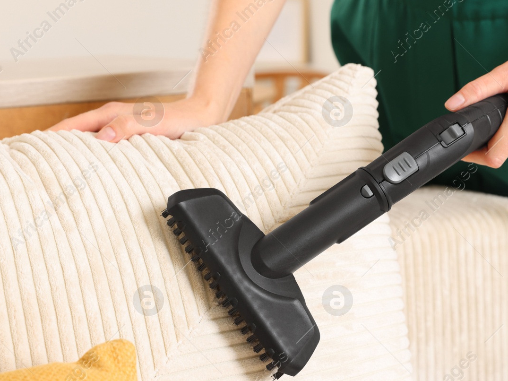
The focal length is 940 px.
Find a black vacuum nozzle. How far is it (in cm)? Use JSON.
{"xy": [313, 233], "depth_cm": 73.9}
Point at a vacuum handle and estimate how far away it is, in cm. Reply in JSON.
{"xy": [379, 187], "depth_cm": 76.2}
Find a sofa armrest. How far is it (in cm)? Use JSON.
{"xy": [466, 295], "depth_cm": 111.6}
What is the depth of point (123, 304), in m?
0.72
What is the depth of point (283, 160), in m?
0.81
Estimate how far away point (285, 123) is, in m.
0.84
